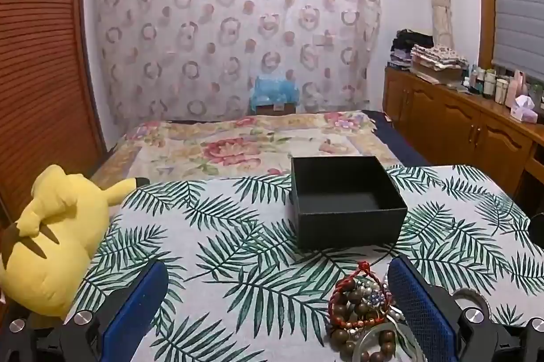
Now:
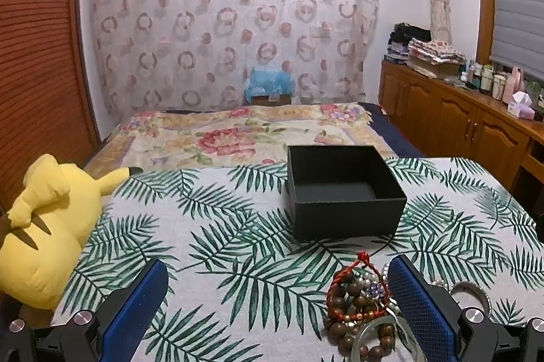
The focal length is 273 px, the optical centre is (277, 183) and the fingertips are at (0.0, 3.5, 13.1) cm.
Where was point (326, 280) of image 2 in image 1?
[329, 289]
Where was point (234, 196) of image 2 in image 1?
[240, 207]
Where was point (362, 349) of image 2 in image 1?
[363, 355]
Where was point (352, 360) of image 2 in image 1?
out of view
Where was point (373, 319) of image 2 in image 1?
[374, 326]
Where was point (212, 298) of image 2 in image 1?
[218, 307]
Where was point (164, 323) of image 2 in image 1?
[173, 331]
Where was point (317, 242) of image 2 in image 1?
[320, 252]
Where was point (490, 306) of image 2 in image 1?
[490, 312]
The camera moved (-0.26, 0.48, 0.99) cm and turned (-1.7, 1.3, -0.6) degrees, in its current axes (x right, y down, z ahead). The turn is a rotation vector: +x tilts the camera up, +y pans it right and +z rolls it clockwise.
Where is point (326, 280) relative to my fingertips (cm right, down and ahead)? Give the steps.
Same point in image 1: (329, 289)
Lens distortion: small
Without the rotation = (329, 289) rotated by (1.7, -1.3, 0.6) degrees = (321, 280)
Parallax in x = 321 - 326 = -5 px, too small to triangulate
Estimated depth: about 26.3 cm
Right of the camera: about 5.0 cm
Down from the camera: about 10.0 cm
From the fingertips = (right, down, depth) - fingertips = (5.0, 10.0, 26.3) - (0.0, 3.5, 13.1) = (5.0, 6.5, 13.2) cm
Would the fingertips close on that exact spot? no
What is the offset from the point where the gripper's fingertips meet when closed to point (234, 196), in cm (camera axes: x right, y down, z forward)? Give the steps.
Same point in image 1: (240, 207)
Lens distortion: small
Without the rotation = (240, 207) rotated by (1.7, -1.3, 0.6) degrees = (234, 199)
Parallax in y = 199 - 196 = 3 px, too small to triangulate
Estimated depth: about 37.9 cm
Right of the camera = (x - centre x) * depth / focal length = (234 - 277) * 37.9 / 273 = -6.0 cm
Down from the camera = (y - centre y) * depth / focal length = (196 - 183) * 37.9 / 273 = 1.8 cm
From the fingertips = (right, down, depth) - fingertips = (-6.0, 1.8, 37.9) - (0.0, 3.5, 13.1) = (-6.0, -1.7, 24.8) cm
Would the fingertips close on that exact spot? no
